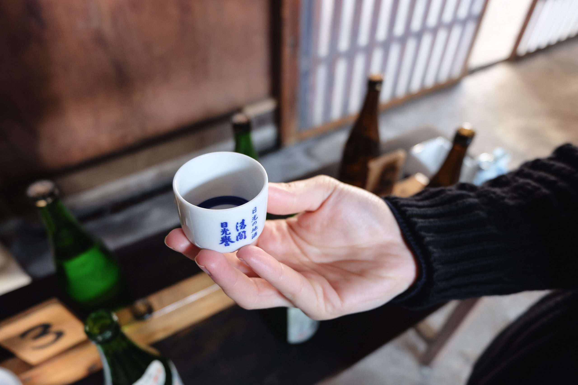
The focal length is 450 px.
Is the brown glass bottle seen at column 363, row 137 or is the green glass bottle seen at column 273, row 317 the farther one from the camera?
the brown glass bottle

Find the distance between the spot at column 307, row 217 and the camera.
53.0 cm

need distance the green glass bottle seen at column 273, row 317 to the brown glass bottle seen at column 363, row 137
32.6 cm

